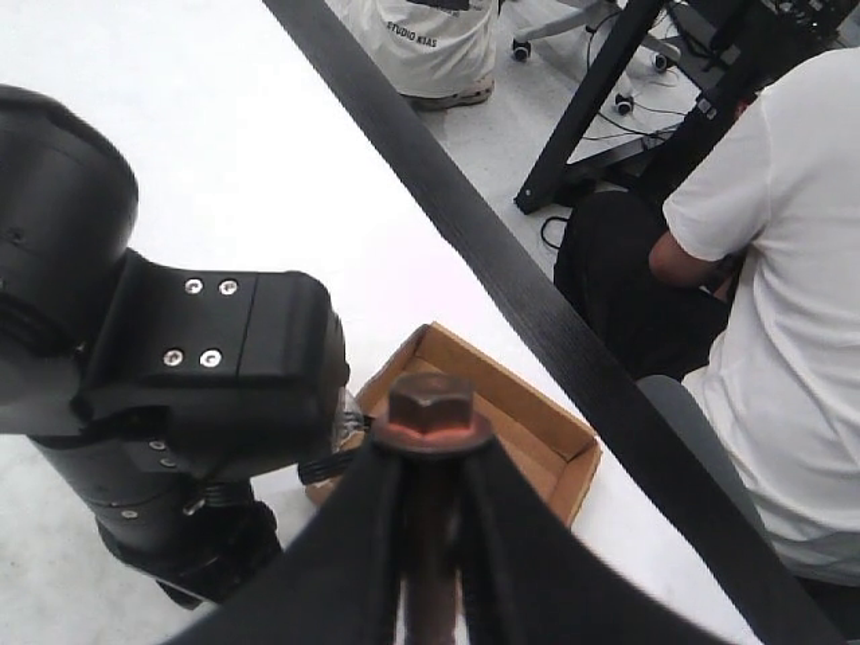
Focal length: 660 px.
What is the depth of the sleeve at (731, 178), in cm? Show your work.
True size: about 9.1 cm
Edge pixels: (708, 157), (770, 213)
Size in the image = sqrt((770 - 708)^2 + (213 - 157)^2) = 84 px
Depth = focal length * true size / size in the image = 660 * 9.1 / 84 = 71.5 cm
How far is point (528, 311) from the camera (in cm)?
59.1
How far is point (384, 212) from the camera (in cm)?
60.7
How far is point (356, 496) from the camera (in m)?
0.09
